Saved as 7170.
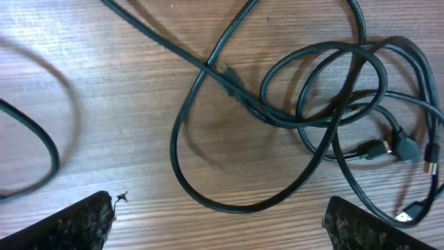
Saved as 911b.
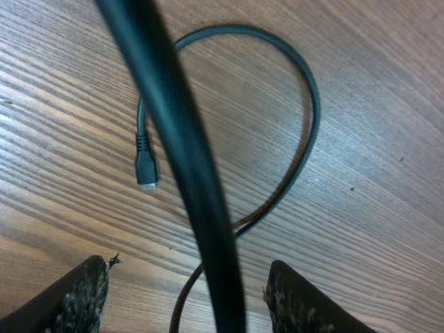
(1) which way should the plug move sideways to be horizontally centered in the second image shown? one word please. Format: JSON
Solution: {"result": "right"}
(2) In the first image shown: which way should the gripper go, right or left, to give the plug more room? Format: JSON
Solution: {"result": "left"}
